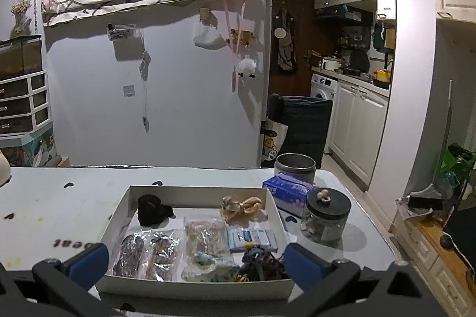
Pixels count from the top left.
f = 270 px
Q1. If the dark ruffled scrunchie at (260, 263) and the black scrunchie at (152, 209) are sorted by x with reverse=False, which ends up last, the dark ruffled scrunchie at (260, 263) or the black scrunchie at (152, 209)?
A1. the dark ruffled scrunchie

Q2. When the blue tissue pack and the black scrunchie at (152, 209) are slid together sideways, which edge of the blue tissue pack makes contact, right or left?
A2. left

